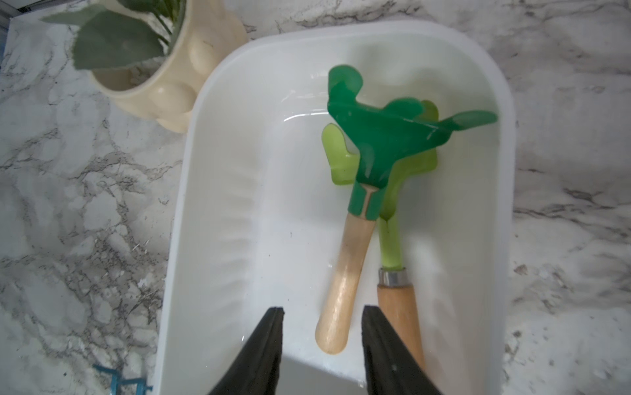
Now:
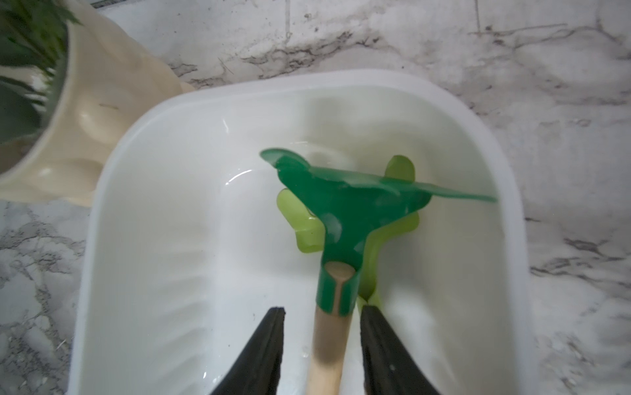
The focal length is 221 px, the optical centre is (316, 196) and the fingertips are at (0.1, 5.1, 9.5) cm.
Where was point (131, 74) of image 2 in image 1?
[220, 22]
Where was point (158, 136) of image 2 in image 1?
[241, 70]
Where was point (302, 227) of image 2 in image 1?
[337, 165]
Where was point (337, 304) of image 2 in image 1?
[365, 209]
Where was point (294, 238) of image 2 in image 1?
[330, 174]
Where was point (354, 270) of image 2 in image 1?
[380, 188]
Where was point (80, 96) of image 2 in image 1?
[192, 33]
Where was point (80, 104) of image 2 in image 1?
[191, 39]
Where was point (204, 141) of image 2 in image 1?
[268, 81]
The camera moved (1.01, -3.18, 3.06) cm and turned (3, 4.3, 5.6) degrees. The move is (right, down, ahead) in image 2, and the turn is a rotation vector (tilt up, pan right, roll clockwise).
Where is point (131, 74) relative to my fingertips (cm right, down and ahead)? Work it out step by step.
In image 1: (220, 22)
Lens distortion: small
Without the rotation = (220, 22) rotated by (-3, -4.3, -5.6) degrees = (188, 45)
Parallax in x = 188 − 131 = 57 px
Pixels from centre = 188 − 316 = -128 px
Depth = (focal length × move right − pixels from centre × move ahead) / parallax = (221 × 1.01 − (-128) × 3.06) / 57 = (223.21 − (-391.68)) / 57 = 614.89 / 57 = 10.8 cm
Right of the camera ≈ -9.1 cm
Down from the camera ≈ -5.5 cm
Offset = (right, down, depth) − fingertips = (-9.1, -5.5, 10.8) − (0.1, 5.1, 9.5) = (-9.2, -10.6, 1.3) cm
Between the fingers? no
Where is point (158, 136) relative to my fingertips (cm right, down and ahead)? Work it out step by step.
In image 1: (241, 70)
Lens distortion: small
Without the rotation = (241, 70) rotated by (-3, -4.3, -5.6) degrees = (213, 90)
Parallax in x = 213 − 158 = 55 px
Pixels from centre = 213 − 316 = -103 px
Depth = (focal length × move right − pixels from centre × move ahead) / parallax = (221 × 1.01 − (-103) × 3.06) / 55 = (223.21 − (-315.18)) / 55 = 538.39 / 55 = 9.8 cm
Right of the camera ≈ -7.0 cm
Down from the camera ≈ -2.5 cm
Offset = (right, down, depth) − fingertips = (-7.0, -2.5, 9.8) − (0.1, 5.1, 9.5) = (-7.1, -7.6, 0.3) cm
Between the fingers? no
